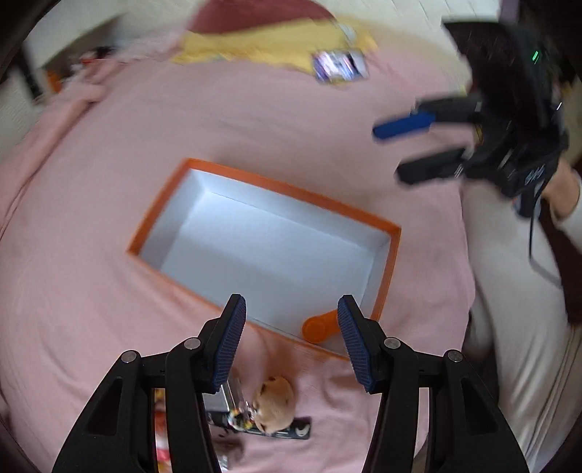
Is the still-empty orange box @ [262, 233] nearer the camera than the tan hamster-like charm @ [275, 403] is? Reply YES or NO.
NO
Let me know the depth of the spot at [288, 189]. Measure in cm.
20.8 centimeters
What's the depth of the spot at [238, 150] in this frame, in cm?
30.8 centimeters
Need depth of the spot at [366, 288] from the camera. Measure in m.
0.231 meters
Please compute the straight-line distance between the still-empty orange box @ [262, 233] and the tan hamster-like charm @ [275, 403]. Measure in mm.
181 millimeters
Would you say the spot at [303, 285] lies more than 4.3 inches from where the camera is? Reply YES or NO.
YES
